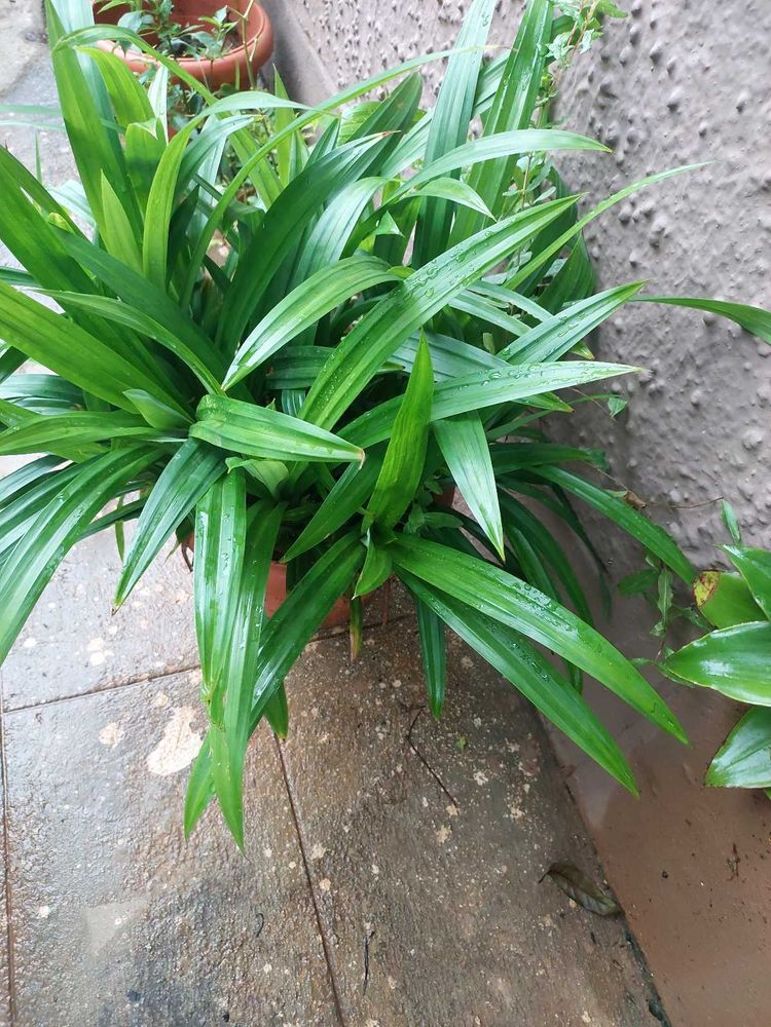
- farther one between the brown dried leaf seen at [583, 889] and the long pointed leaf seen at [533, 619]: brown dried leaf
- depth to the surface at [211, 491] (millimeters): 709
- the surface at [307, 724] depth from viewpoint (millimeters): 995
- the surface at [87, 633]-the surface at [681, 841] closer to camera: surface at [681, 841]
